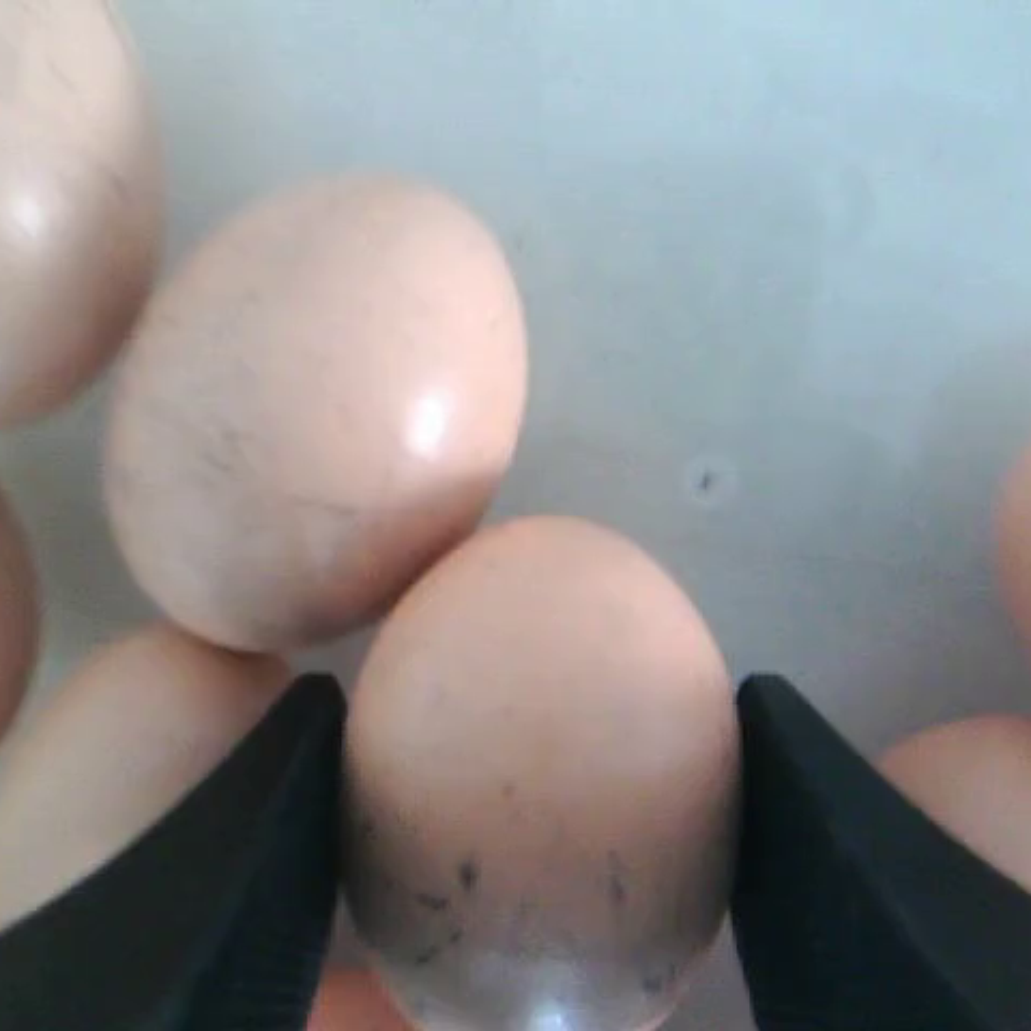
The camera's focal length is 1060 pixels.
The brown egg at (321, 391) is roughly 5.1 cm across.
